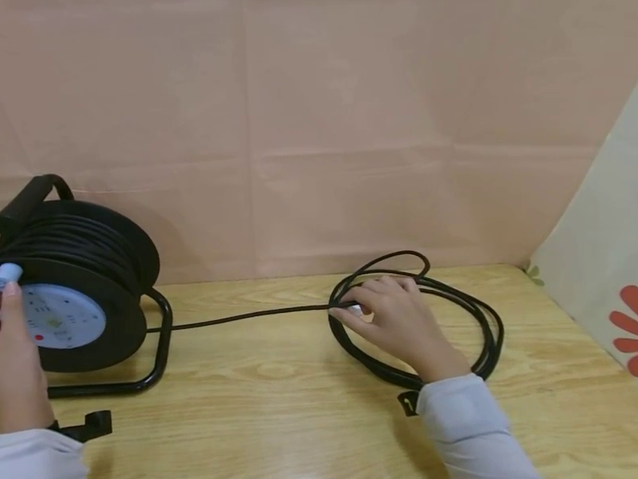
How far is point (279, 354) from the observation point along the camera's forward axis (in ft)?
1.93

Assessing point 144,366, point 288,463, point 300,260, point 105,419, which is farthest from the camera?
point 300,260

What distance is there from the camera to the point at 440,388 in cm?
42.4

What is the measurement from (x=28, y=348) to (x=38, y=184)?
205 mm

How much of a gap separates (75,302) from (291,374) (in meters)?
0.32

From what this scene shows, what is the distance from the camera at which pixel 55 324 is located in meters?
0.42

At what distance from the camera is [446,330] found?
677 mm

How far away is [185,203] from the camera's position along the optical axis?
23.36 inches

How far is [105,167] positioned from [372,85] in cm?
39.7

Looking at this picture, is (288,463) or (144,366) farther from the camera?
(144,366)

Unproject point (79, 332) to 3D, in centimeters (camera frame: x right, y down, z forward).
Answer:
(-30.1, 13.1, 43.4)

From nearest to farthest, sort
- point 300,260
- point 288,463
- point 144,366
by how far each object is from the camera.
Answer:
point 288,463, point 144,366, point 300,260

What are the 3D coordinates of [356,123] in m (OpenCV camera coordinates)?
(0.051, -0.182, 0.562)

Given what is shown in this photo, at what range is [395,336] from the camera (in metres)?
0.45

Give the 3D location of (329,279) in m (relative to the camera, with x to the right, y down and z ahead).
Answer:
(0.017, 0.082, 0.733)

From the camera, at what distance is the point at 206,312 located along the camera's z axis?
63.4 centimetres

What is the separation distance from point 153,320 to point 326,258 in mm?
351

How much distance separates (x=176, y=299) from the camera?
652mm

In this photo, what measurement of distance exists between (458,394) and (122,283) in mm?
390

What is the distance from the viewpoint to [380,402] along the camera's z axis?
0.54 m

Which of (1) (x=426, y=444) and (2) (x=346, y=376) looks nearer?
(1) (x=426, y=444)

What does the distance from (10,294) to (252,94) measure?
387 millimetres

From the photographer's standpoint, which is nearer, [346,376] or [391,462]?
[391,462]
